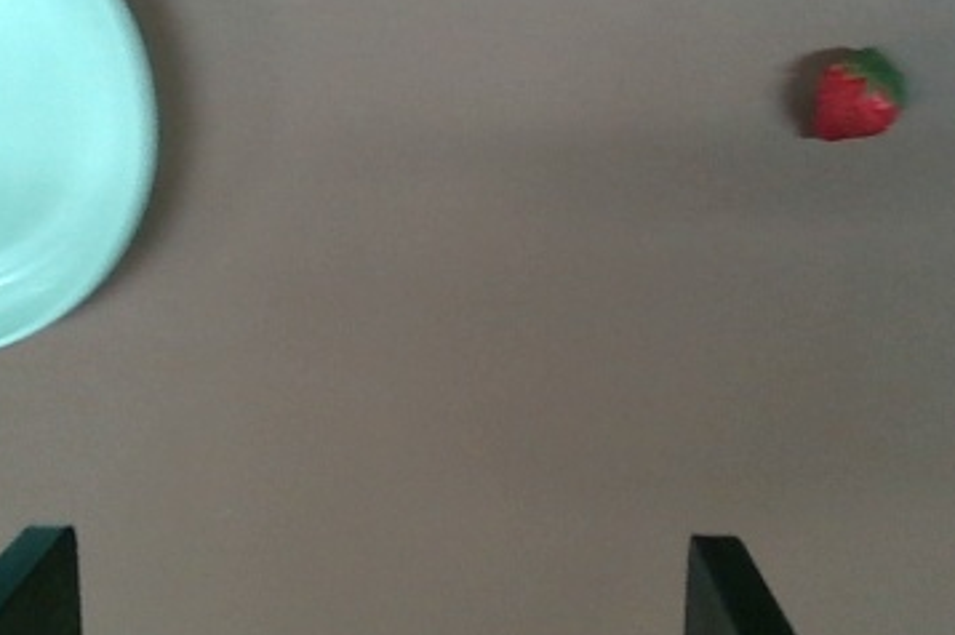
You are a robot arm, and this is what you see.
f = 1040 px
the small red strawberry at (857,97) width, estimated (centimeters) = 3.0
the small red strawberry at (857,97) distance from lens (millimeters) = 366
